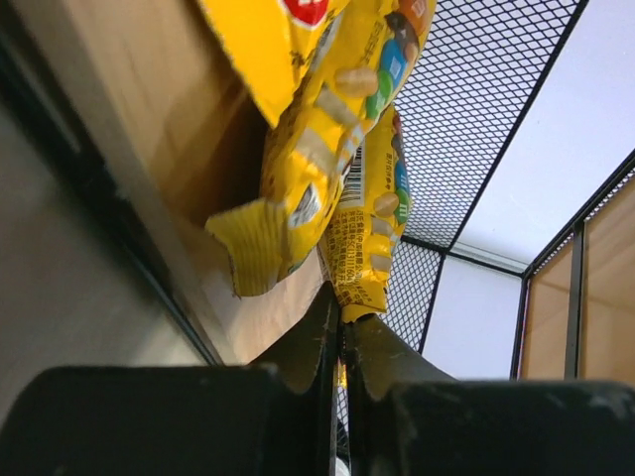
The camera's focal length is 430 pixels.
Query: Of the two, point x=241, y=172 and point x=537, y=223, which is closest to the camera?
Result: point x=241, y=172
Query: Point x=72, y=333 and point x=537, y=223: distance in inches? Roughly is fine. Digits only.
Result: 11
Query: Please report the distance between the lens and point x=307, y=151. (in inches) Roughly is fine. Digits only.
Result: 3
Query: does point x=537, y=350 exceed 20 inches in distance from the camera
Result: no
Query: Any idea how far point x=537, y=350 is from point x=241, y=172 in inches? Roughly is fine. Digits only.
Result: 10
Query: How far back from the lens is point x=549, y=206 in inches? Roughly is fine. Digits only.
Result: 10
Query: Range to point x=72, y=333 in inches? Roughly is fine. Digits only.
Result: 3
